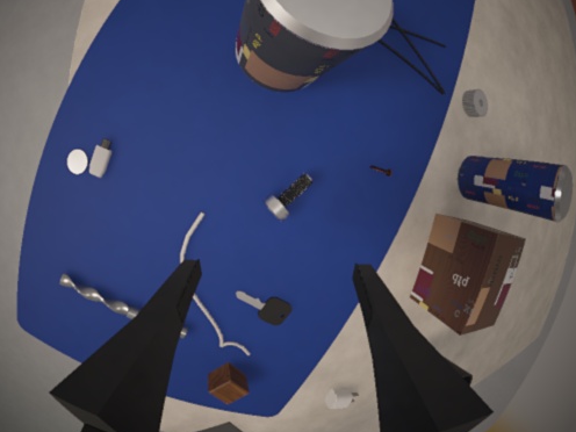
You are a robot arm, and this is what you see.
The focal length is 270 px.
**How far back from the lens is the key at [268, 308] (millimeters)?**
242 mm

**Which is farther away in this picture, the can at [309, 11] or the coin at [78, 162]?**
the coin

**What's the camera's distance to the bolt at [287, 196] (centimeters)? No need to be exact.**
21 cm

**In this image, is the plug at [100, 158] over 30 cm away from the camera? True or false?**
false

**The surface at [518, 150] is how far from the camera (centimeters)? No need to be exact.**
31 cm

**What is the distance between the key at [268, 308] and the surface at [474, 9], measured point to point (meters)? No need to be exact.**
0.46 m

